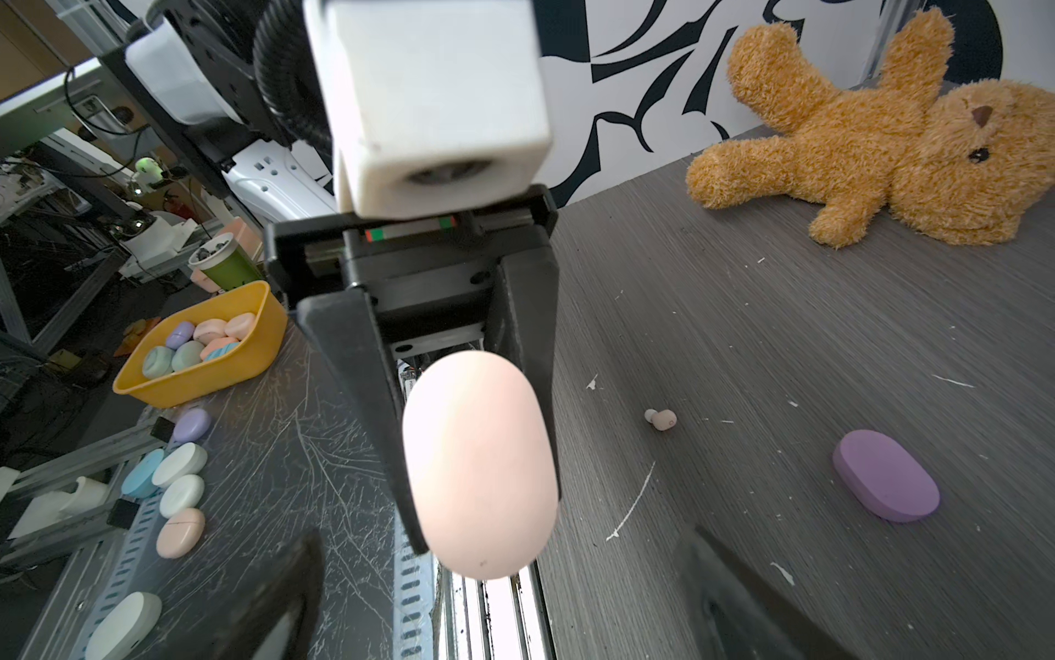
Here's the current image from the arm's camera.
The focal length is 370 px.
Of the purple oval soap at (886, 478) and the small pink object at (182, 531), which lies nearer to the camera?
The purple oval soap.
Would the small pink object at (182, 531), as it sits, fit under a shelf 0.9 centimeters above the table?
No.
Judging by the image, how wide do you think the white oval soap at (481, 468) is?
4.1 centimeters.
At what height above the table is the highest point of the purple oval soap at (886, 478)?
2.7 centimeters.
